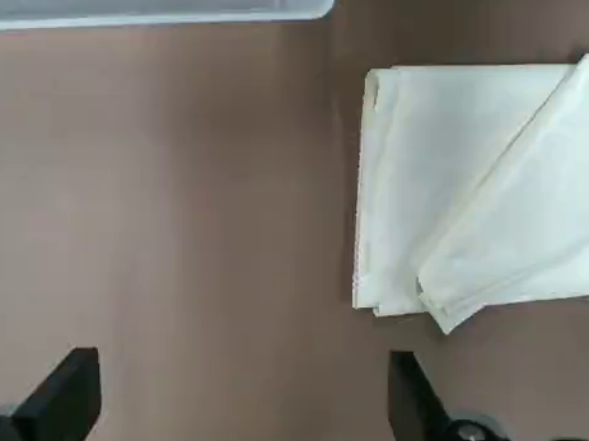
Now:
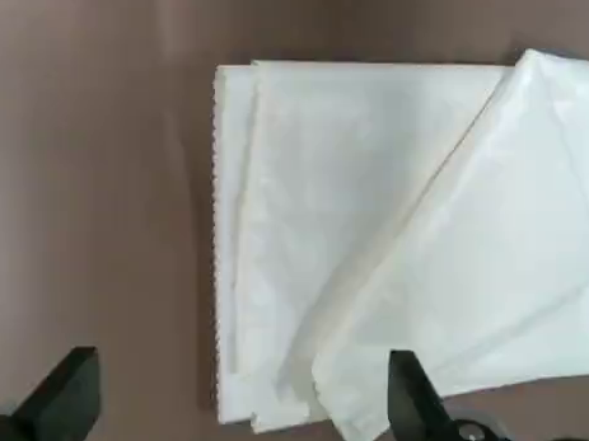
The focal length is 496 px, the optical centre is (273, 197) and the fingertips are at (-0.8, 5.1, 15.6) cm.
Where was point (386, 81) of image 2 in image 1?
[482, 78]
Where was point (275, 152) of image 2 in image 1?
[404, 129]
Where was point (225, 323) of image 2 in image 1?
[362, 241]
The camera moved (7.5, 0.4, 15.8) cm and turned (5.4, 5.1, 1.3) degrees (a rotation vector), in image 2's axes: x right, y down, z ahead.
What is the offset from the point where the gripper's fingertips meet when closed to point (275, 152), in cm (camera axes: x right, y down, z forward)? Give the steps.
Match in image 1: (404, 129)
Lens distortion: small
With the camera's turn undone = (404, 129) rotated by (-5.4, -5.1, -1.3) degrees = (356, 175)
Shift in x = 356 − 275 = 81 px
Pixels from centre = 356 − 273 = 83 px
Depth = (focal length × move right − pixels from centre × move ahead) / shift = (496 × 7.5 − 83 × 15.8) / 81 = (3720 − 1311.4) / 81 = 2408.6 / 81 = 29.7 cm
Right of the camera = (x − centre x) × depth / focal length = (275 − 273) × 29.7 / 496 = 0.1 cm
Down from the camera = (y − centre y) × depth / focal length = (152 − 197) × 29.7 / 496 = -2.7 cm
From the fingertips = (right, down, depth) − fingertips = (0.1, -2.7, 29.7) − (-0.8, 5.1, 15.6) = (0.9, -7.8, 14.1) cm
Between the fingers? no
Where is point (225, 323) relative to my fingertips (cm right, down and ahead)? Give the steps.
Match in image 1: (362, 241)
Lens distortion: small
With the camera's turn undone = (362, 241) rotated by (-5.4, -5.1, -1.3) degrees = (319, 286)
Shift in x = 319 − 225 = 94 px
Pixels from centre = 319 − 273 = 46 px
Depth = (focal length × move right − pixels from centre × move ahead) / shift = (496 × 7.5 − 46 × 15.8) / 94 = (3720 − 726.8) / 94 = 2993.2 / 94 = 31.8 cm
Right of the camera = (x − centre x) × depth / focal length = (225 − 273) × 31.8 / 496 = -3.1 cm
Down from the camera = (y − centre y) × depth / focal length = (323 − 197) × 31.8 / 496 = 8.1 cm
From the fingertips = (right, down, depth) − fingertips = (-3.1, 8.1, 31.8) − (-0.8, 5.1, 15.6) = (-2.3, 3.0, 16.2) cm
Between the fingers? no
